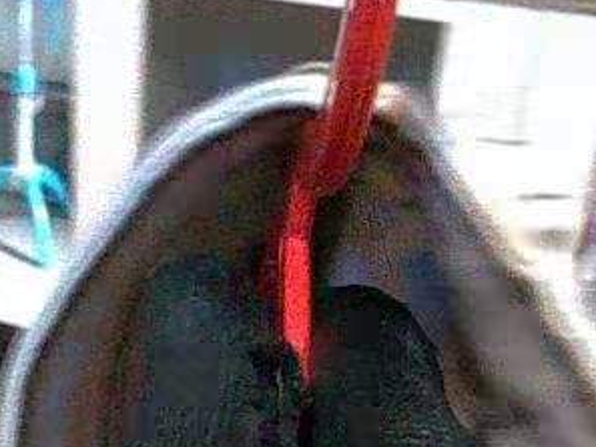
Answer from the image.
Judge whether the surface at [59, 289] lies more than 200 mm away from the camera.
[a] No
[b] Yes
[a]
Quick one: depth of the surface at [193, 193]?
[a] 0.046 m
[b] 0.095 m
[b]
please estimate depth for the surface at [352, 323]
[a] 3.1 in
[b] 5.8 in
[a]
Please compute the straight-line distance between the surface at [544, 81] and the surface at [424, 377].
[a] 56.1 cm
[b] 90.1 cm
[a]
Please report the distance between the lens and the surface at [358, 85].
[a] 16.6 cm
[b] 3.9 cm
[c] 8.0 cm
[c]
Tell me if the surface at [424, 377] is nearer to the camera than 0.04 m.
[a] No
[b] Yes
[a]
